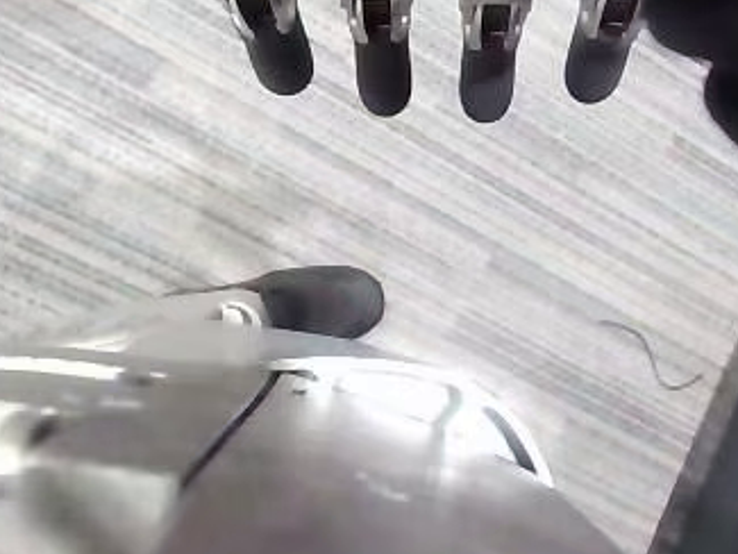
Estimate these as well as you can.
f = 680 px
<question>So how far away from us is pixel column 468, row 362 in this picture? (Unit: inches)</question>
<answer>About 22.5 inches</answer>
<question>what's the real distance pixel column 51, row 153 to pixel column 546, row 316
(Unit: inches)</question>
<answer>About 15.7 inches</answer>
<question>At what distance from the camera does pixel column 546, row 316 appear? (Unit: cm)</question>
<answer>About 57.7 centimetres</answer>
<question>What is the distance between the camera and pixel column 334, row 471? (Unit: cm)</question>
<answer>About 11.3 centimetres</answer>
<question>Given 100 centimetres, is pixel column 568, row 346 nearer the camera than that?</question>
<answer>Yes</answer>
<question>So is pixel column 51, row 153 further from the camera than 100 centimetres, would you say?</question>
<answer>No</answer>
